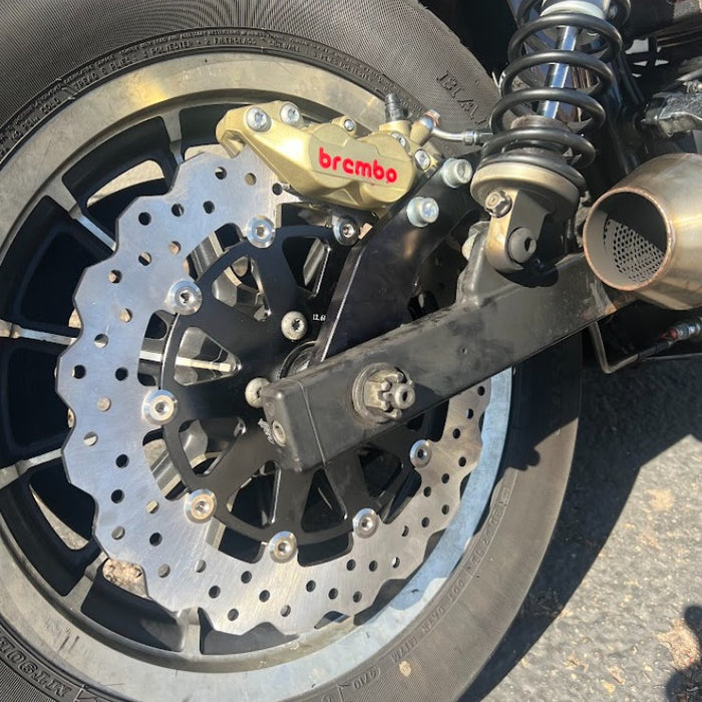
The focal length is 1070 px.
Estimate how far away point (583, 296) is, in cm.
73.5
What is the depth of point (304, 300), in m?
0.710
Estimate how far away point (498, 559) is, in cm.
85.0
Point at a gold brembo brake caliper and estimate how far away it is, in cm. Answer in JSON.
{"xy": [331, 153], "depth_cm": 65.1}
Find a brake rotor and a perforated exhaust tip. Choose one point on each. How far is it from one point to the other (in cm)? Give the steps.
Brake rotor: pixel (186, 418), depth ≈ 66.6 cm
Perforated exhaust tip: pixel (626, 241), depth ≈ 68.4 cm
Gap across the image ≈ 30.0 cm
Depth gap = 68.4 − 66.6 = 1.8 cm
Straight-line distance = √(gap across the image² + depth gap²) = √(30.0² + 1.8²) = 30.1 cm
